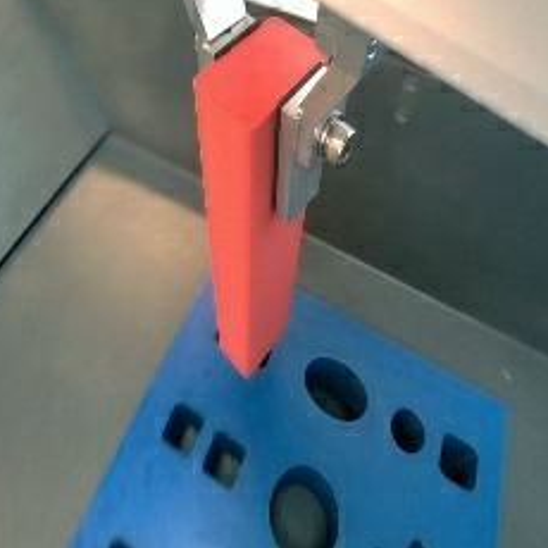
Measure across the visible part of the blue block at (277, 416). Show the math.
Real size ~ 25.2 cm
Edge pixels: (137, 416), (503, 416)
Size in pixels = 503 - 137 = 366 px
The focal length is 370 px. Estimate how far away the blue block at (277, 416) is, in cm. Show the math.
Distance = focal length * real size / size in pixels = 370 * 25.2 / 366 = 25.5 cm
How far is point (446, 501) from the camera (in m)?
0.230
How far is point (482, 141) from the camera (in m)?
0.277
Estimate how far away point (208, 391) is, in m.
0.265
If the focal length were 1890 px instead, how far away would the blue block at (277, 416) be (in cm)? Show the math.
Distance = focal length * real size / size in pixels = 1890 * 25.2 / 366 = 130.1 cm
